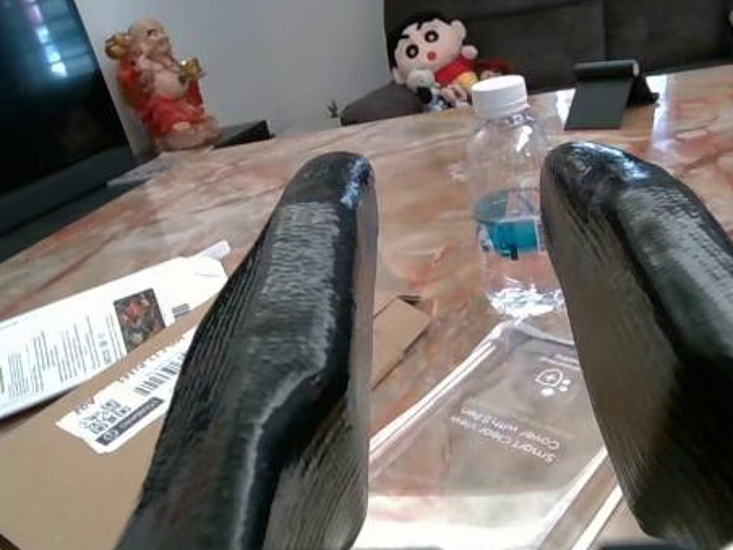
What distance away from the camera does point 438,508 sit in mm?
266

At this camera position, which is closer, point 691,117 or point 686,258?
point 686,258

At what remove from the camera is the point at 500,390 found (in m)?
0.322

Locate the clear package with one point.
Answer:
(508, 430)

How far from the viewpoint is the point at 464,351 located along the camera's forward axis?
1.184ft

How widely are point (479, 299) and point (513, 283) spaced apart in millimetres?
44

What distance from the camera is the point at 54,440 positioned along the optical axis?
359 mm

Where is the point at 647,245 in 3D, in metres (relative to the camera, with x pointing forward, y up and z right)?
(0.064, 0.003, 0.028)

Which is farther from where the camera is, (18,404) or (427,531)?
(18,404)

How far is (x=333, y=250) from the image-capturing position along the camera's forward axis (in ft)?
0.217

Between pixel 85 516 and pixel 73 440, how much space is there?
0.059m

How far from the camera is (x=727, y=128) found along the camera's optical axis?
589 millimetres

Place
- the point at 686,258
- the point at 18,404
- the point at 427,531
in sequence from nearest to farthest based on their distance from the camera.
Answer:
the point at 686,258, the point at 427,531, the point at 18,404

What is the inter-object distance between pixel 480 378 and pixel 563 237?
255 mm

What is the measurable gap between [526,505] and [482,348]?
115 millimetres

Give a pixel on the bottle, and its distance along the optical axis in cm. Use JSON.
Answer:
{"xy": [508, 195], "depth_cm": 34.5}

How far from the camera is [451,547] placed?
248 mm

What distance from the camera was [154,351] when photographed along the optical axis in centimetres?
41.4

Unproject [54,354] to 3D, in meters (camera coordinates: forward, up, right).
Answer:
(0.445, -0.051, -0.205)
